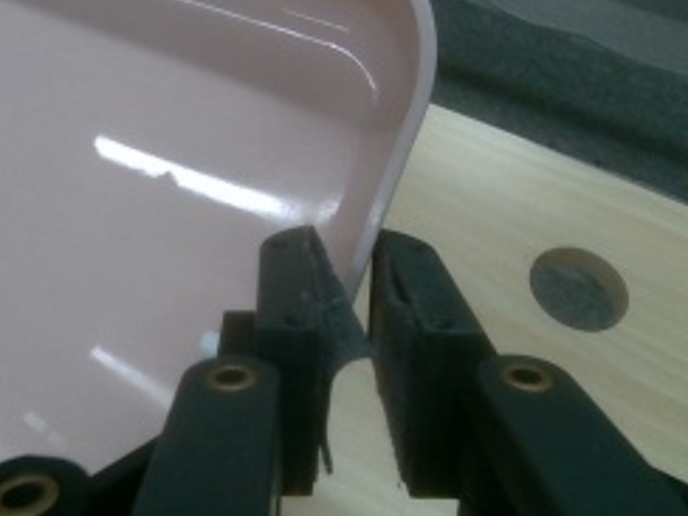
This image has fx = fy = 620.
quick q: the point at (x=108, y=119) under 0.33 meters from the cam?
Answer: yep
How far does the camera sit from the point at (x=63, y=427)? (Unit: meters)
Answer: That's 0.157 meters.
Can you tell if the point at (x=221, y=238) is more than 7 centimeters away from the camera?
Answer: yep
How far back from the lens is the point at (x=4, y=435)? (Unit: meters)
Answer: The point at (x=4, y=435) sits about 0.157 meters away.
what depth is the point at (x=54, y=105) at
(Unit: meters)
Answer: I'd estimate 0.171 meters.
